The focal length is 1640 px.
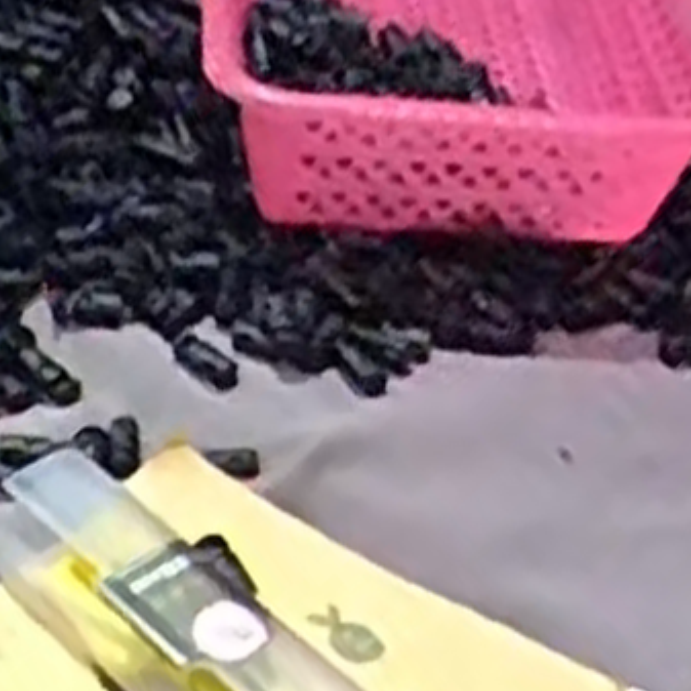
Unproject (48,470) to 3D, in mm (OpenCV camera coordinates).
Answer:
(-97, 40, 526)

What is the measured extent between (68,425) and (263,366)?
3.04 inches

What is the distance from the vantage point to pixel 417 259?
67.6cm

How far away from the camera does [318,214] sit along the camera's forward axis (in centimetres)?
67.5

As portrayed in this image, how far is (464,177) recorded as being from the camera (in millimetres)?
660

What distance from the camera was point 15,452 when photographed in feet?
1.93

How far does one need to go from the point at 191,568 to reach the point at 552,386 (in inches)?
7.89

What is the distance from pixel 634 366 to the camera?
2.219ft

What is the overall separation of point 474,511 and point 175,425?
0.12 m

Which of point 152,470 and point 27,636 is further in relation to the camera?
point 152,470

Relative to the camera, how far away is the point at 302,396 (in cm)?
61.4

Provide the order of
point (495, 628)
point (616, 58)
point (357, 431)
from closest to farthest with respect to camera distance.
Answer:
point (495, 628)
point (357, 431)
point (616, 58)

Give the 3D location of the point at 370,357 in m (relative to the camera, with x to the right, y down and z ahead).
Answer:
(0.009, 0.005, 0.635)

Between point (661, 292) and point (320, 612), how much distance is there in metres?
0.24

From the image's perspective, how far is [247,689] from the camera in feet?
1.52

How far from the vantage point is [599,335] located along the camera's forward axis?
27.12 inches

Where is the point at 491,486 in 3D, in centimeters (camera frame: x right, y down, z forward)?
(5.2, 5.1, 58.8)

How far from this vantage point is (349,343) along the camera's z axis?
63.7 centimetres

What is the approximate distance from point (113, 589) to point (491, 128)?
24.3 cm

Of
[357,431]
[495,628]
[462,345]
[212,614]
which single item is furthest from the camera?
[462,345]

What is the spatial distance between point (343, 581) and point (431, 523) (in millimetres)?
44

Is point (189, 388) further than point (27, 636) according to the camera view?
Yes

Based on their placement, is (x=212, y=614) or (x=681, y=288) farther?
(x=681, y=288)
